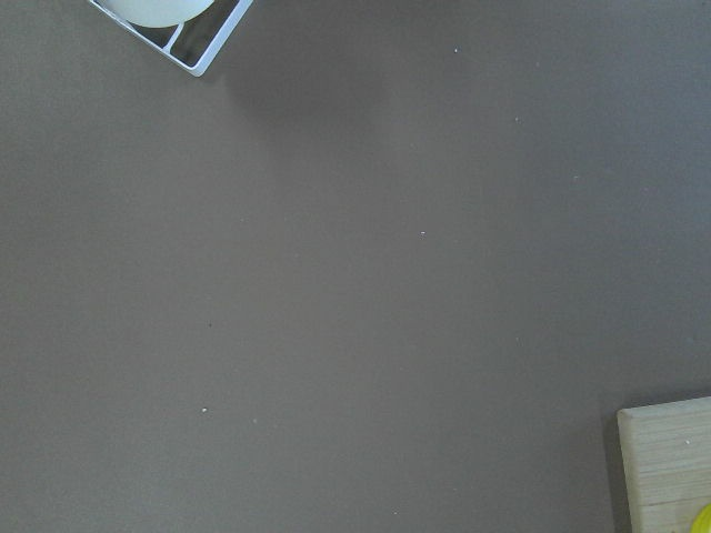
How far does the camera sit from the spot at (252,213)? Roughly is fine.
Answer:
372 mm, roughly.
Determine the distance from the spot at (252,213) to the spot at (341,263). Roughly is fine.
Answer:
Roughly 73 mm in a straight line.
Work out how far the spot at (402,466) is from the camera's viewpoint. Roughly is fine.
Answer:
373 mm or so.
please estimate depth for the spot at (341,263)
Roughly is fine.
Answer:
Looks like 372 mm.
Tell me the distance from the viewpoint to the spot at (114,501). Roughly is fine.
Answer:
Somewhere near 376 mm.
